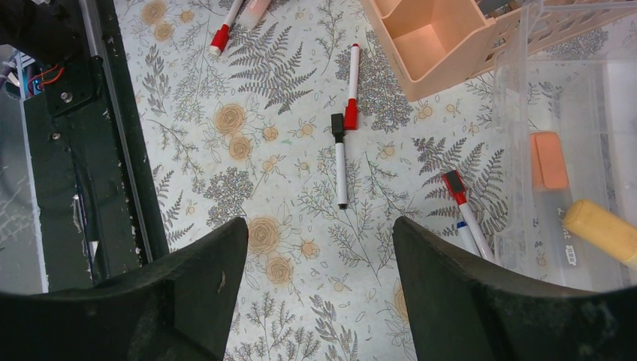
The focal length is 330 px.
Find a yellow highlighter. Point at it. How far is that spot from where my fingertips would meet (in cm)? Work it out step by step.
Where the fingertips would meet: pixel (319, 224), depth ≈ 14.9 cm
Yellow highlighter: pixel (591, 222), depth ≈ 20.3 cm
Forward = object depth − fingertip depth = 20.3 − 14.9 = 5.4 cm
Right of the fingertips ≈ 17.2 cm
Down from the fingertips ≈ 0.6 cm
Straight-line distance = √(forward² + right² + down²) = √(5.4² + 17.2² + 0.6²) = 18.0 cm
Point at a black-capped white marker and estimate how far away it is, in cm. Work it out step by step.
Position in the image: (337, 116)
Edges: (337, 113), (341, 208)
Span in pixels = √((341 − 337)² + (208 − 113)²) = 95 px
True span ≈ 10.3 cm
Distance from the camera = focal length × true span / span in pixels = 330 × 10.3 / 95 = 35.8 cm
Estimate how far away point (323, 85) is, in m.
0.38
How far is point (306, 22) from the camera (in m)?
0.40
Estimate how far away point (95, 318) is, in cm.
5.1
